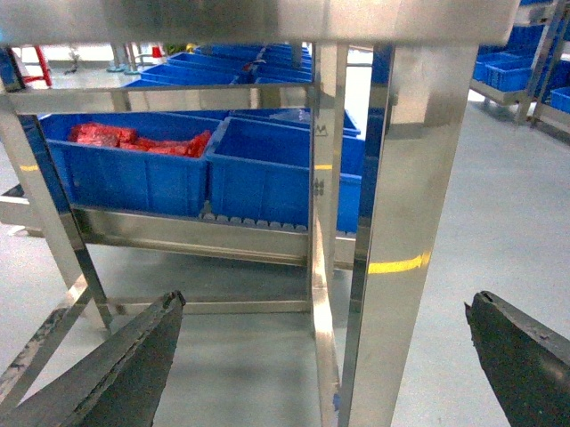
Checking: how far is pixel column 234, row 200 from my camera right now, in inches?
Roughly 37.0 inches from the viewpoint.
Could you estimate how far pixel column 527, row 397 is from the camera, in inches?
About 3.1 inches.
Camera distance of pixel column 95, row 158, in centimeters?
Roughly 85.8 centimeters from the viewpoint.
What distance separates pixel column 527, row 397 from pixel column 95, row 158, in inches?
Estimated: 37.7 inches.
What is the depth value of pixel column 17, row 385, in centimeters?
The camera is 64.0 centimeters from pixel column 17, row 385.
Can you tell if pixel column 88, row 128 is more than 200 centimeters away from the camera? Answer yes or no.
No.
